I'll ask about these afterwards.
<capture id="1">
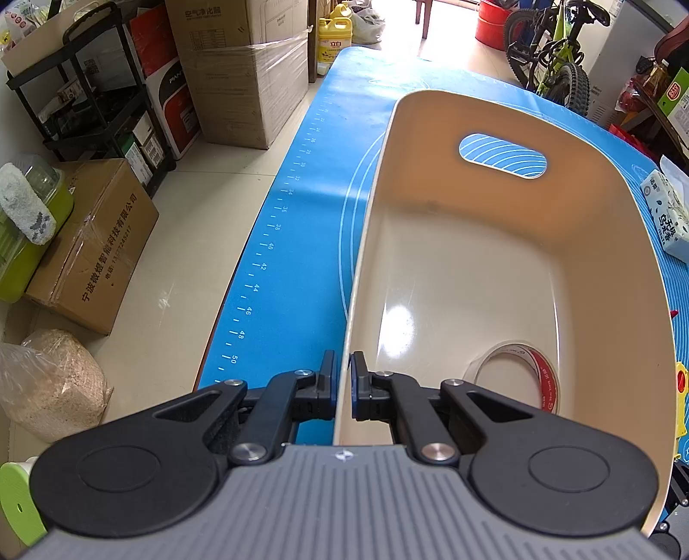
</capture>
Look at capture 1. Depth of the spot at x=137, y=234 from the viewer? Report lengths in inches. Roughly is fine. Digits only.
28
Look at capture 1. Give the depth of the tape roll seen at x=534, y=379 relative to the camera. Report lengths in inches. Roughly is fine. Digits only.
9
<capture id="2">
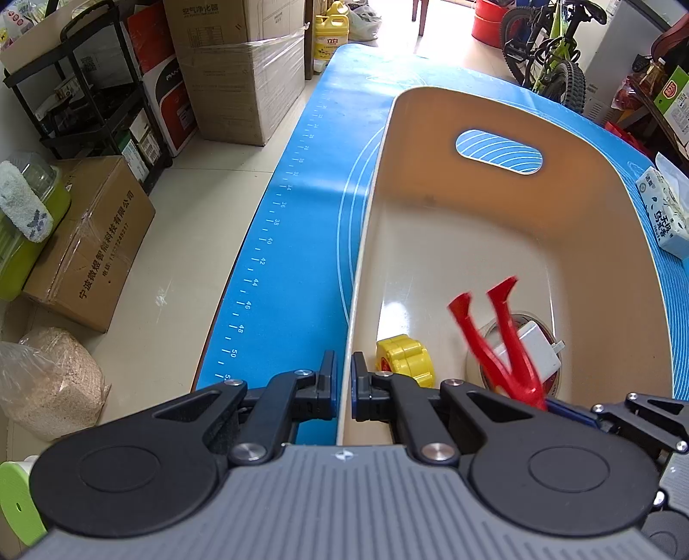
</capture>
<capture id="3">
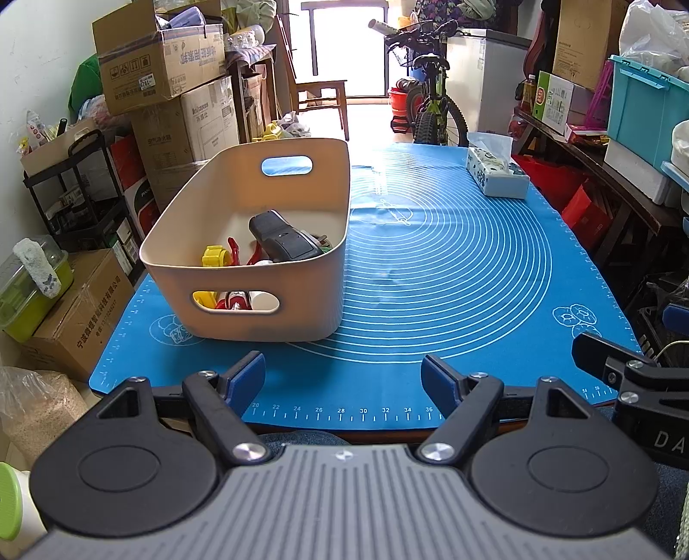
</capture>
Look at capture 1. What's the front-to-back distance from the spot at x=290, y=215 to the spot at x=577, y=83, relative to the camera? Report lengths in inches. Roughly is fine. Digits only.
7
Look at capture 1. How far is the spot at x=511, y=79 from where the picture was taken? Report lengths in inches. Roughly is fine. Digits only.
51
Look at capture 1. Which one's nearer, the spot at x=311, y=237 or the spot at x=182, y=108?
spot at x=311, y=237
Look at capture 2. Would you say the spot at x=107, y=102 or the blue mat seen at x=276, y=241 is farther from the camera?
spot at x=107, y=102
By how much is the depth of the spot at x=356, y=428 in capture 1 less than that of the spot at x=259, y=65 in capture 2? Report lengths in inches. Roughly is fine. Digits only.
19
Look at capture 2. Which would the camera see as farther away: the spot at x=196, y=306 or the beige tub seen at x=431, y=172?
spot at x=196, y=306
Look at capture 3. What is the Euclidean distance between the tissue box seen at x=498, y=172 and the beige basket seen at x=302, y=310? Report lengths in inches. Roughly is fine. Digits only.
18
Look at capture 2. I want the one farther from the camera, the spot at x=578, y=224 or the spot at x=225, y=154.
spot at x=225, y=154
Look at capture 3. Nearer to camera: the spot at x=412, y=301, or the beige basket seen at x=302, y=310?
beige basket seen at x=302, y=310
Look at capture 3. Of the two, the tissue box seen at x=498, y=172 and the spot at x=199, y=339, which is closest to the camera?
spot at x=199, y=339
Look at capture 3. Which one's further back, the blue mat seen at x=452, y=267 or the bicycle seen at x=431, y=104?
bicycle
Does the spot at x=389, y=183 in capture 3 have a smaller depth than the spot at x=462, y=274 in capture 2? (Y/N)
N
